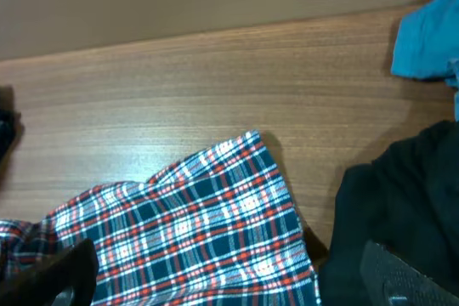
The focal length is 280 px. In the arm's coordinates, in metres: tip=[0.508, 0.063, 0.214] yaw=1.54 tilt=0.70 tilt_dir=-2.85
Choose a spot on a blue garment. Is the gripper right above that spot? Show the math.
Blue garment: pixel (453, 43)
Spot straight below the gripper: (287, 229)
Error right in the picture ≈ 0.172 m
Error up in the picture ≈ 0.180 m
Picture right, in the arm's axes = (cos(yaw), sin(yaw)) = (cos(1.54), sin(1.54)) = (0.031, 1.000)
Picture up, in the arm's axes = (-sin(yaw), cos(yaw)) = (-1.000, 0.031)
Move = error right × picture right + error up × picture up = 0.172 × (0.031, 1.000) + 0.180 × (-1.000, 0.031) = (-0.175, 0.178) m
Target = tip + move = (0.508, 0.063) + (-0.175, 0.178) = (0.333, 0.241) m
Length of the move = √((-0.175)² + 0.178²) = 0.250 m
Lined up (within 0.02 m)? 0.250 ≥ 0.02, so no
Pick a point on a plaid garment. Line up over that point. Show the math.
Plaid garment: pixel (194, 232)
Spot straight below the gripper: (287, 229)
Error right in the picture ≈ -0.112 m
Error up in the picture ≈ -0.005 m
Picture right, in the arm's axes = (cos(yaw), sin(yaw)) = (cos(1.54), sin(1.54)) = (0.031, 1.000)
Picture up, in the arm's axes = (-sin(yaw), cos(yaw)) = (-1.000, 0.031)
Move = error right × picture right + error up × picture up = -0.112 × (0.031, 1.000) + (-0.005) × (-1.000, 0.031) = (0.002, -0.112) m
Target = tip + move = (0.508, 0.063) + (0.002, -0.112) = (0.510, -0.049) m
Length of the move = √(0.002² + (-0.112)²) = 0.112 m
Lined up before the move (within 0.02 m)? 0.112 ≥ 0.02, so no
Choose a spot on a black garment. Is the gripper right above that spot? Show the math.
Black garment: pixel (422, 201)
Spot straight below the gripper: (287, 229)
Error right in the picture ≈ 0.108 m
Error up in the picture ≈ 0.024 m
Picture right, in the arm's axes = (cos(yaw), sin(yaw)) = (cos(1.54), sin(1.54)) = (0.031, 1.000)
Picture up, in the arm's axes = (-sin(yaw), cos(yaw)) = (-1.000, 0.031)
Move = error right × picture right + error up × picture up = 0.108 × (0.031, 1.000) + 0.024 × (-1.000, 0.031) = (-0.021, 0.109) m
Target = tip + move = (0.508, 0.063) + (-0.021, 0.109) = (0.487, 0.172) m
Length of the move = √((-0.021)² + 0.109²) = 0.111 m
Lined up (within 0.02 m)? 0.111 ≥ 0.02, so no
